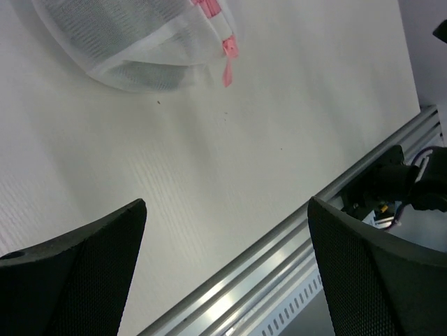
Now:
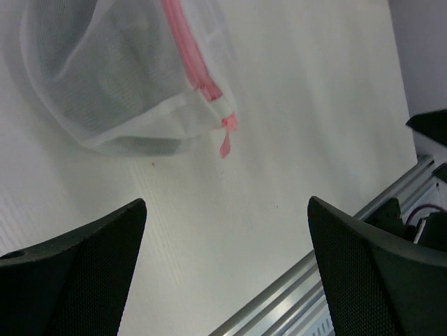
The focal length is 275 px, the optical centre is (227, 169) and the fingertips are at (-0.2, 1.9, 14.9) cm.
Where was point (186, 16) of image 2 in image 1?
out of view
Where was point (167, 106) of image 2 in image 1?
[170, 28]
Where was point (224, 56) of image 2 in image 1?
out of view
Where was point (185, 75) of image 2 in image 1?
out of view
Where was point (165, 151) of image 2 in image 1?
[169, 83]
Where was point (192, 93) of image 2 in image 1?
[192, 9]
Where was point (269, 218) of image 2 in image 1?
[272, 160]
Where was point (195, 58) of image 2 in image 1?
out of view
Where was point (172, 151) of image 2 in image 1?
[176, 84]
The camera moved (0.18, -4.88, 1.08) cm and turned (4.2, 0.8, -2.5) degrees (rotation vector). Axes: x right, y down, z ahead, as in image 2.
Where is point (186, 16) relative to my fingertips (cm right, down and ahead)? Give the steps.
Same point in image 1: out of view, so can't triangulate
Depth by eye: about 17.1 cm
Right of the camera = (x - centre x) * depth / focal length = (186 - 227) * 17.1 / 275 = -2.5 cm
Down from the camera = (y - centre y) * depth / focal length = (16 - 169) * 17.1 / 275 = -9.5 cm
From the fingertips = (right, down, depth) - fingertips = (-2.5, -9.5, 17.1) - (-0.2, 1.9, 14.9) = (-2.3, -11.4, 2.2) cm
Between the fingers? no
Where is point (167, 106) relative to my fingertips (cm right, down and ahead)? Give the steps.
Same point in image 1: (170, 28)
Lens distortion: small
Corrected for the turn = (170, 28) rotated by (-4.2, -0.8, 2.5) degrees = (174, 50)
Disparity in y = 50 - 106 = -56 px
Pixels from centre = 50 - 169 = -119 px
Depth = (focal length * move down - pixels from centre * move ahead) / disparity = (275 * (-4.88) - (-119) * 1.08) / (-56) = (-1342 - (-128.52)) / (-56) = -1213.48 / (-56) = 21.7 cm
Right of the camera = (x - centre x) * depth / focal length = (167 - 227) * 21.7 / 275 = -4.7 cm
Down from the camera = (y - centre y) * depth / focal length = (106 - 169) * 21.7 / 275 = -5.0 cm
From the fingertips = (right, down, depth) - fingertips = (-4.7, -5.0, 21.7) - (-0.2, 1.9, 14.9) = (-4.5, -6.9, 6.8) cm
Between the fingers? no
